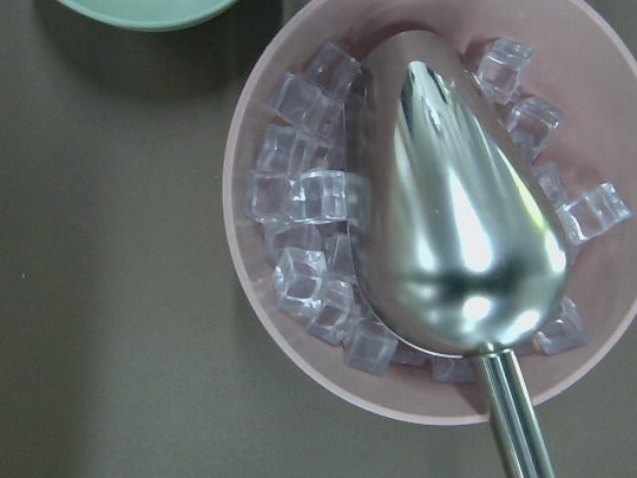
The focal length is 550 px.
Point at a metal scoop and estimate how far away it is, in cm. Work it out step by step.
Pixel: (460, 254)
Edges: (377, 315), (549, 208)
Span in pixels = √((549 − 377)² + (315 − 208)²) = 203 px
Real span ≈ 8.8 cm
Depth = focal length × real span ÷ span in pixels = 550 × 8.8 ÷ 203 = 23.8 cm
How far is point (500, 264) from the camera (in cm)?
22.4
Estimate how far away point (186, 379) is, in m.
0.310
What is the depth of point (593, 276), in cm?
26.9
